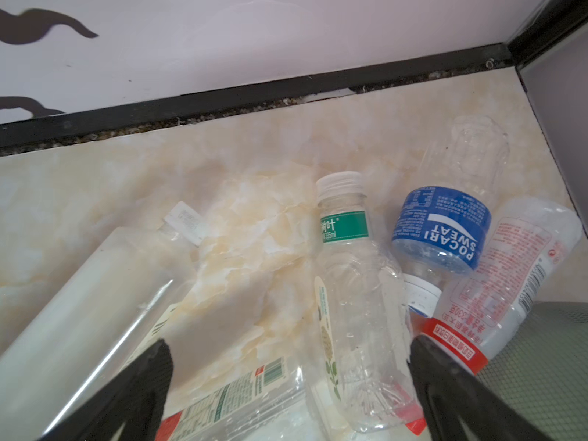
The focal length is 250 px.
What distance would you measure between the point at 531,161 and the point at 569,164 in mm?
115

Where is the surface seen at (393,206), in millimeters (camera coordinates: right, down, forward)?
(98, -14, 245)

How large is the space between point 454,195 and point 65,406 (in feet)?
0.918

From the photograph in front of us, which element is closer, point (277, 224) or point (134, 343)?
point (134, 343)

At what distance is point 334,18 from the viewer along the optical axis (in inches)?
8.96

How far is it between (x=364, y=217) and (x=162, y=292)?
14.6 cm

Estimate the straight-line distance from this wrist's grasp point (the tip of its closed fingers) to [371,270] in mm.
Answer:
100

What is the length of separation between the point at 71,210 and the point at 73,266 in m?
0.043

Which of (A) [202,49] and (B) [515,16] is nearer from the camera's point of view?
(A) [202,49]

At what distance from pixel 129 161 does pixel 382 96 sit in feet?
0.838

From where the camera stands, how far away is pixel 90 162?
0.205 m

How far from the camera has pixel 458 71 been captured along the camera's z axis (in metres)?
0.310

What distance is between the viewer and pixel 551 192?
280 millimetres

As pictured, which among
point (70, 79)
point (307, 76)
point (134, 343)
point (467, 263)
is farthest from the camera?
point (307, 76)

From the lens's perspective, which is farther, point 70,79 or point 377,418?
point 70,79

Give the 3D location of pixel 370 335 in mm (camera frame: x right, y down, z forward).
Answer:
(52, 73, 172)

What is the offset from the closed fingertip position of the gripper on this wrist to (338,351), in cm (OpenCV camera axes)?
(3.2, 3.6, 7.3)

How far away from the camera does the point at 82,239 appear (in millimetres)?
196

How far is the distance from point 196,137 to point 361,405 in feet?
0.764

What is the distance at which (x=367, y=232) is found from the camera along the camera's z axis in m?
0.186

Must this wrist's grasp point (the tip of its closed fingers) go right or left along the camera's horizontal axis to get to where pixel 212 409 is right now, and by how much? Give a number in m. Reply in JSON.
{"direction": "left", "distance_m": 0.049}

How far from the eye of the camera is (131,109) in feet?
0.769

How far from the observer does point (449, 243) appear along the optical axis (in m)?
0.178

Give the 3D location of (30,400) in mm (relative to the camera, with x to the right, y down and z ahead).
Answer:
(-146, 93, 138)

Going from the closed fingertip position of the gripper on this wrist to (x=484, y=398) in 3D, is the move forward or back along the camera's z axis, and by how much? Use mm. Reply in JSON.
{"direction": "back", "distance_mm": 31}

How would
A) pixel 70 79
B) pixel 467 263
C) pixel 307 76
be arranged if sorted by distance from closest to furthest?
pixel 467 263, pixel 70 79, pixel 307 76

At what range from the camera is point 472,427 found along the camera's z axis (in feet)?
0.221
